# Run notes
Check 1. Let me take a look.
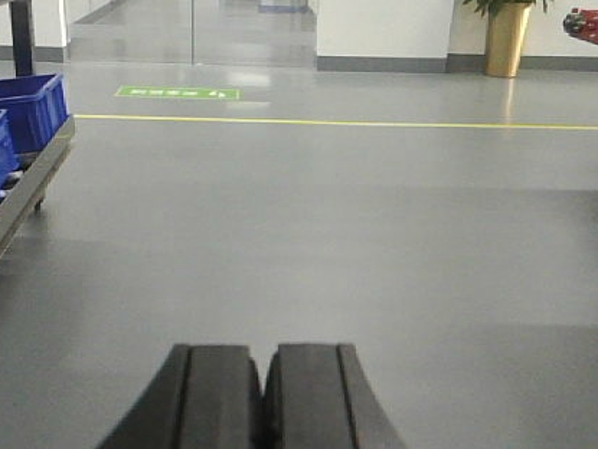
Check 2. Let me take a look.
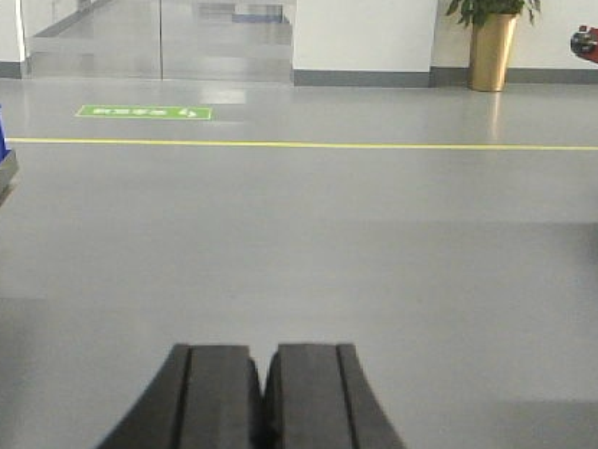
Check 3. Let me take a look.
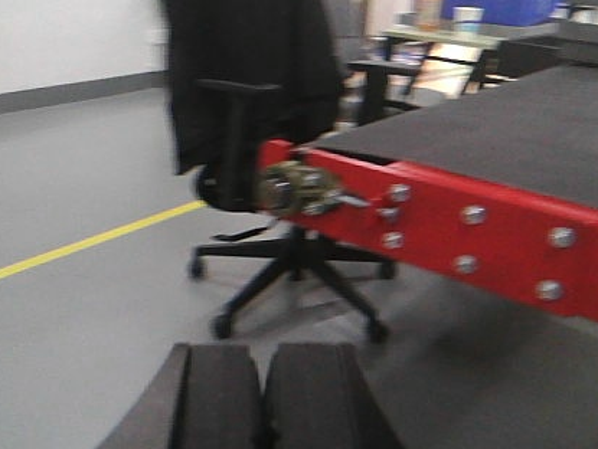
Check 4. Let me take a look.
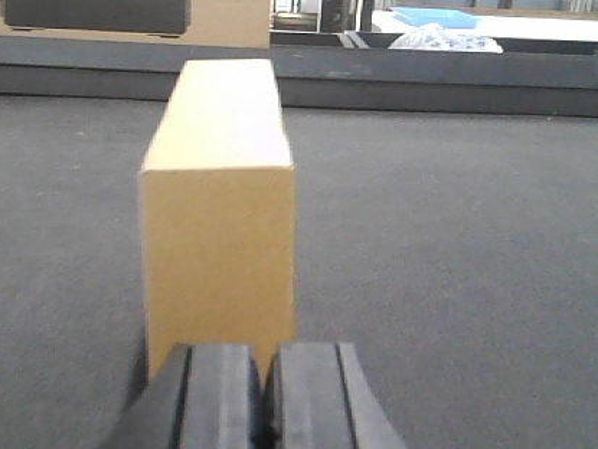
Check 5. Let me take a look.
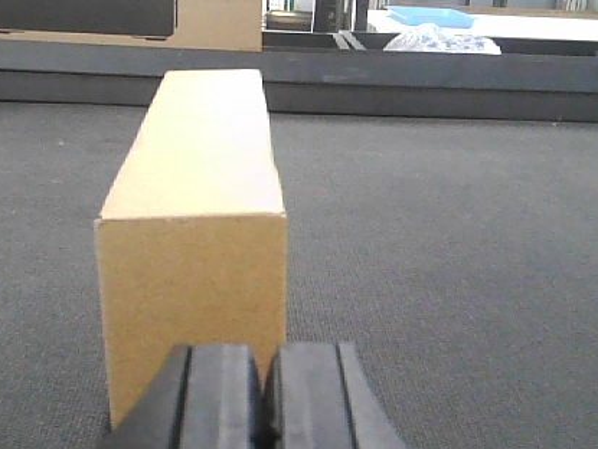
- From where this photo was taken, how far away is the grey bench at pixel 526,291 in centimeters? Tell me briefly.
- About 50 cm.
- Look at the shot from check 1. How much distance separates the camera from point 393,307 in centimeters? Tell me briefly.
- Close to 199 cm.
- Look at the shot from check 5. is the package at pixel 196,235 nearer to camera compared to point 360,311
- Yes.
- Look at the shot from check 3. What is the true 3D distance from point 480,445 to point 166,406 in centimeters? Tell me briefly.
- About 156 cm, straight-line.
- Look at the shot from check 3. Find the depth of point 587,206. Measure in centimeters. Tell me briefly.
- It's 70 cm away.
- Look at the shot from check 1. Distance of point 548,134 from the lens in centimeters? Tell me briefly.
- Around 363 cm.
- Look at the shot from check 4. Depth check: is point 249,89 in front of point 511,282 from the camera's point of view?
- Yes.
